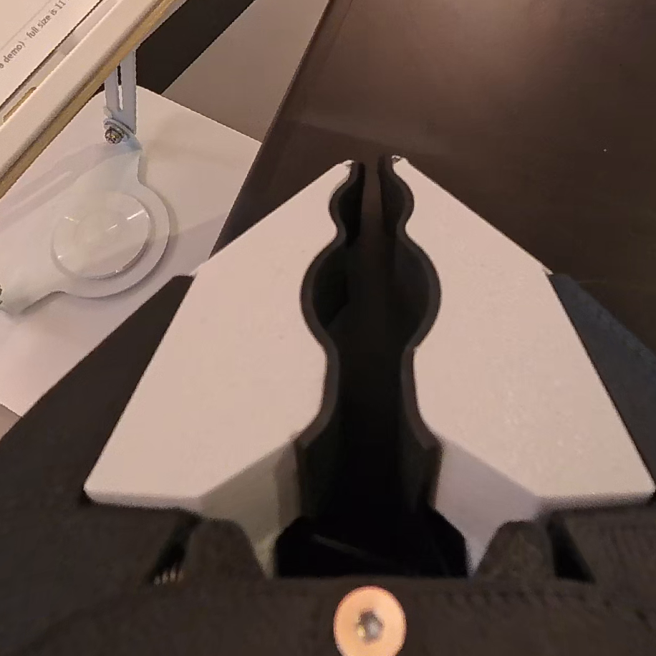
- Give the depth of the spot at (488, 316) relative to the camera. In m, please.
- 0.086 m
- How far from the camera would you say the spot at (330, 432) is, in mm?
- 78 mm
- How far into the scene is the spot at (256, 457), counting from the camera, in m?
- 0.071 m
